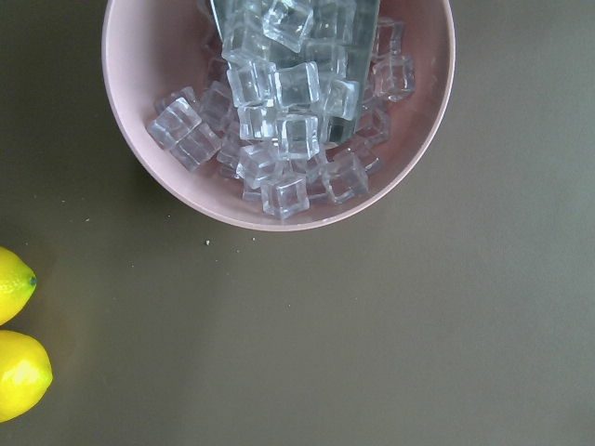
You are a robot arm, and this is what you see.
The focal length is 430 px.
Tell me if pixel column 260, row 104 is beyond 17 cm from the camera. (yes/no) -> yes
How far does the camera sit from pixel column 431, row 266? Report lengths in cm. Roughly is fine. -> I'd say 35 cm.
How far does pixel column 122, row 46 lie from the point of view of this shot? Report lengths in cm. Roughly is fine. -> That's 25 cm.
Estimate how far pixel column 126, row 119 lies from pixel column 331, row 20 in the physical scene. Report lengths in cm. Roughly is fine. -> About 13 cm, straight-line.
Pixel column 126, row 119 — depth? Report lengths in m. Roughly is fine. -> Depth: 0.25 m.
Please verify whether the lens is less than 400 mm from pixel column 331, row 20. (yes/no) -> yes
